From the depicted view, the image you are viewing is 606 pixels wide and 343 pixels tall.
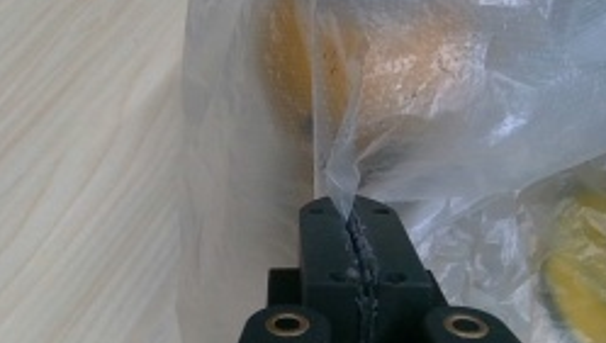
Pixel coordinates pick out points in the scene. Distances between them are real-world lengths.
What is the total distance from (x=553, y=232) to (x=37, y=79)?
0.282 m

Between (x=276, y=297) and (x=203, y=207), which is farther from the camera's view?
(x=203, y=207)

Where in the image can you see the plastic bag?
(509, 96)

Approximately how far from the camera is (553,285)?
231 millimetres

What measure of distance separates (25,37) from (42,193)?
118 millimetres

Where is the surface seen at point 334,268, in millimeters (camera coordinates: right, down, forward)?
(5, 16, 84)

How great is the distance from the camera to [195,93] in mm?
293

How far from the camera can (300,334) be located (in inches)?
2.75

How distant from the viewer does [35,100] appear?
293mm

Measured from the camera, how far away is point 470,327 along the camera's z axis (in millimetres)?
74

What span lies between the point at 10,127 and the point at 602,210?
293 mm

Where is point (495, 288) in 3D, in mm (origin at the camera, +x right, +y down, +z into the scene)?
(84, 52, 230)

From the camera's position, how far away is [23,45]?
1.044 feet

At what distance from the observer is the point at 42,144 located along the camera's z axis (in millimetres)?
276

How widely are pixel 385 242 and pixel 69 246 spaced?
195 millimetres

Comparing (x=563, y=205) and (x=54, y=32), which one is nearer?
(x=563, y=205)

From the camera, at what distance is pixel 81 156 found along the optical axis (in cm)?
27.2

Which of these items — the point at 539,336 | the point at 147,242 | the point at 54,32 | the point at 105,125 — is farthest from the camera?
the point at 54,32
